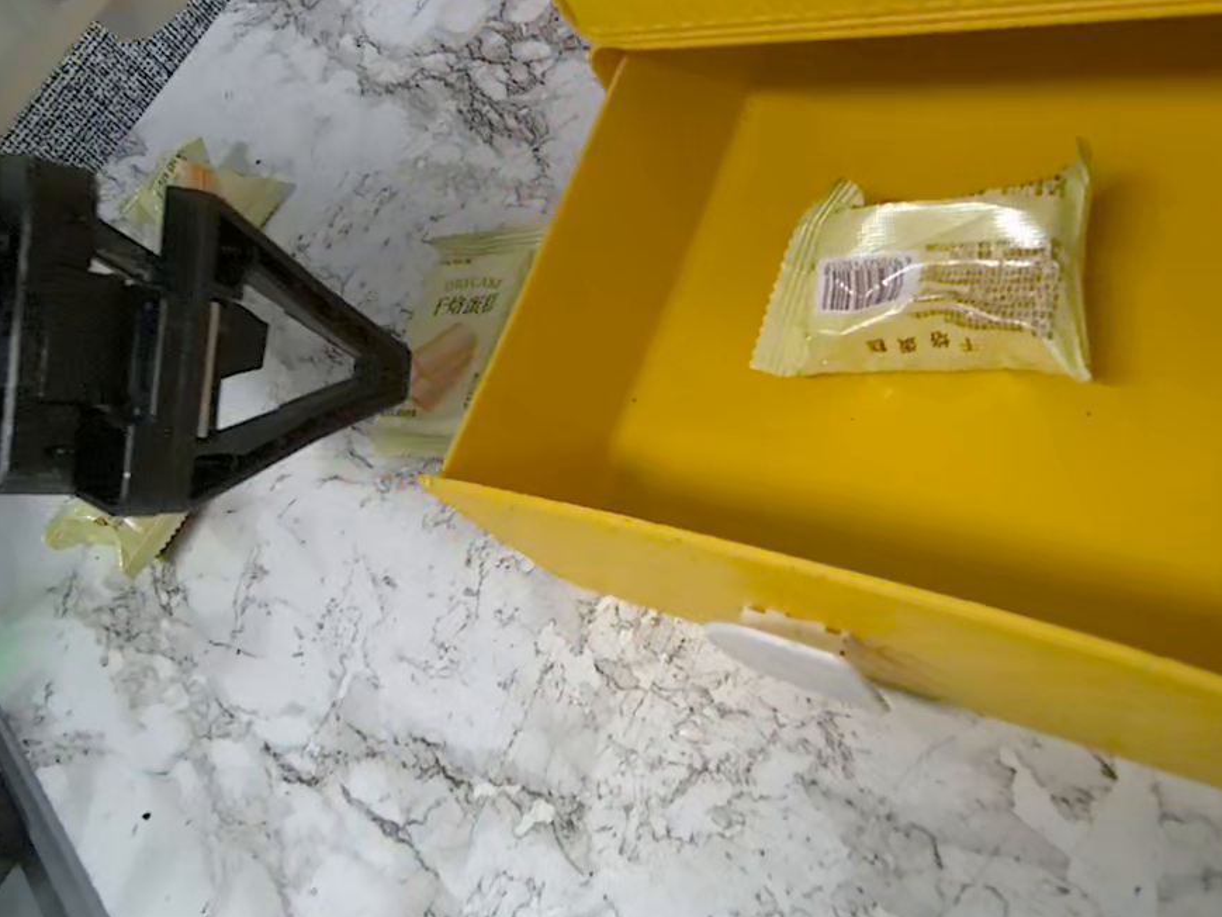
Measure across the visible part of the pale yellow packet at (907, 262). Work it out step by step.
Actual size ≈ 7.5 cm
Edges: (785, 260), (1082, 265)
Apparent size = √((1082 − 785)² + (265 − 260)²) = 297 px
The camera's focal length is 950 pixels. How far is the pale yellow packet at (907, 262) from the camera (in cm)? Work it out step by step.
Depth = focal length × actual size ÷ apparent size = 950 × 7.5 ÷ 297 = 24.0 cm
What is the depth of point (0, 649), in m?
0.417
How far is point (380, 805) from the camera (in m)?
0.282
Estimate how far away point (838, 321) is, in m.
0.248
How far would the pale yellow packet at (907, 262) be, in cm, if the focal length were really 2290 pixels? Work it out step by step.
Depth = focal length × actual size ÷ apparent size = 2290 × 7.5 ÷ 297 = 57.8 cm
